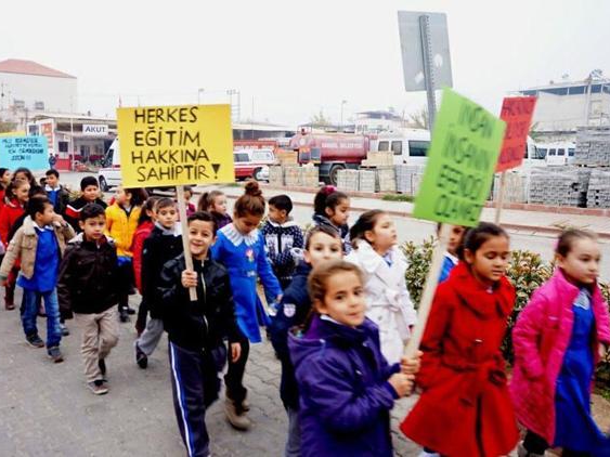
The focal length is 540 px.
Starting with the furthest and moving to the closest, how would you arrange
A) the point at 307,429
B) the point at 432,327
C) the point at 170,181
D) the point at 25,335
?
the point at 25,335
the point at 170,181
the point at 432,327
the point at 307,429

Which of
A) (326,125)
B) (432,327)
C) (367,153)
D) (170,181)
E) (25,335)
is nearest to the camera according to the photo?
(432,327)

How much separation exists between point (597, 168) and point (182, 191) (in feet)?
50.8

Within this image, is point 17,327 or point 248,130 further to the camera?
point 248,130

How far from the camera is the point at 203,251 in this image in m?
3.49

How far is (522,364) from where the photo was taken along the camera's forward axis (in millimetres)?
3167

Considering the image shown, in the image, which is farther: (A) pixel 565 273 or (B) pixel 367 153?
(B) pixel 367 153

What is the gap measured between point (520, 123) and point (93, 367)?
4105mm

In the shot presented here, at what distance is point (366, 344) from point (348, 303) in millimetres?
211

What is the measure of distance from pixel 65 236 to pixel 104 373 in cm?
206

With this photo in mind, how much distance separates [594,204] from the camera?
15.8 meters

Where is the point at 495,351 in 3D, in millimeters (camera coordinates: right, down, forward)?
(1031, 667, 3007)

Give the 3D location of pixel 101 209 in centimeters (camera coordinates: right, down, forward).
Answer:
(-173, -16, 452)

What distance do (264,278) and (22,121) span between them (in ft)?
268

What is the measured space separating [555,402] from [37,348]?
4.78 meters

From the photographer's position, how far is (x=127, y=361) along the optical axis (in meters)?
5.20

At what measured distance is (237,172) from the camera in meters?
30.8

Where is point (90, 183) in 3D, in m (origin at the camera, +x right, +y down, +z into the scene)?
(-2.94, -0.62, 7.28)

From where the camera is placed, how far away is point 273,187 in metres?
27.4

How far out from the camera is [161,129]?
3.55 meters

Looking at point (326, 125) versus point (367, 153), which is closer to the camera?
point (367, 153)

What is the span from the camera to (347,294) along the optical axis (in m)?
2.29

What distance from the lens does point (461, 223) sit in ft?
8.29
